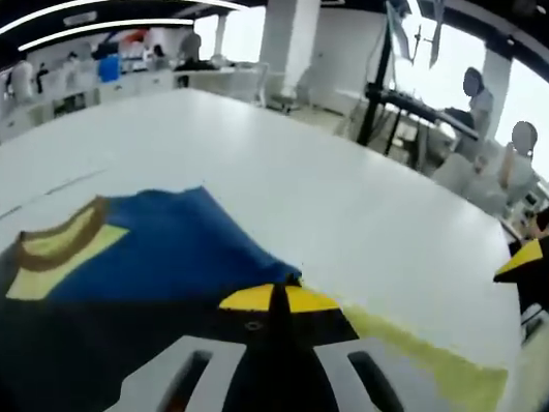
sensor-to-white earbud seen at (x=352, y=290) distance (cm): not visible
distance camera to the garment seen at (x=144, y=261) (cm): 14.8
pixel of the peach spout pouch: no peach spout pouch in this image
white table position in the image: (x=331, y=199)
